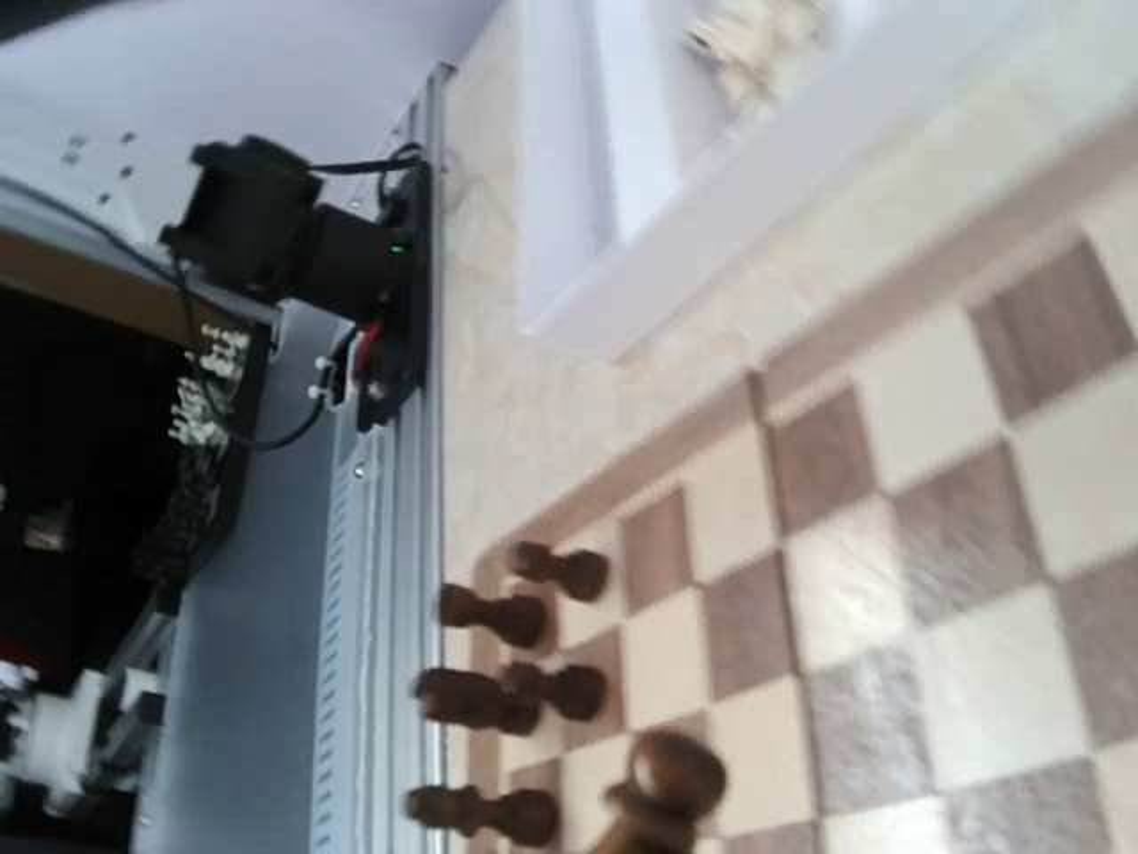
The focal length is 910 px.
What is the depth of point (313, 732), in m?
0.46
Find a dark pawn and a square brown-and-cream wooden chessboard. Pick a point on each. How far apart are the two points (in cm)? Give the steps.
Dark pawn: pixel (578, 573), depth ≈ 25.4 cm
Square brown-and-cream wooden chessboard: pixel (872, 591), depth ≈ 17.8 cm
Difference in the image plane ≈ 5.9 cm
Depth difference = 25.4 - 17.8 = 7.6 cm
Total distance = √(difference in the image plane² + depth difference²) = √(5.9² + 7.6²) = 9.6 cm
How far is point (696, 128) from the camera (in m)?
0.30
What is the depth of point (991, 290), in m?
0.17
